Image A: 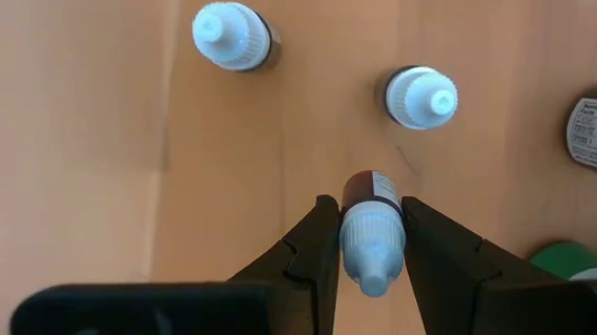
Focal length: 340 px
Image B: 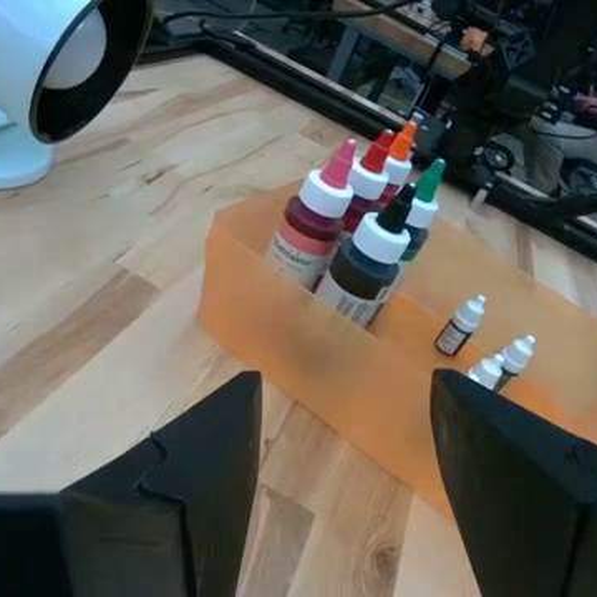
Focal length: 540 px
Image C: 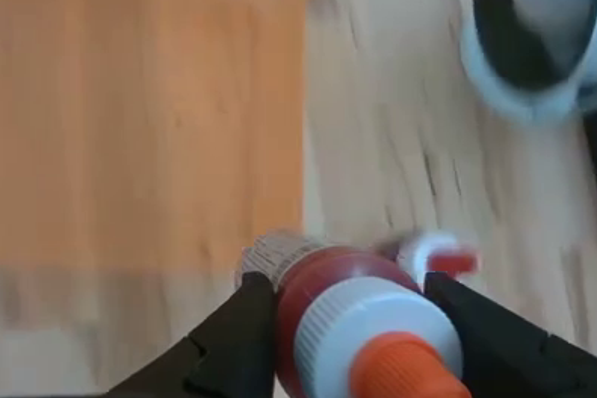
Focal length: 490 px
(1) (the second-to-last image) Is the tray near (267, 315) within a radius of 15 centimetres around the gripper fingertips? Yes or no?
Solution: No
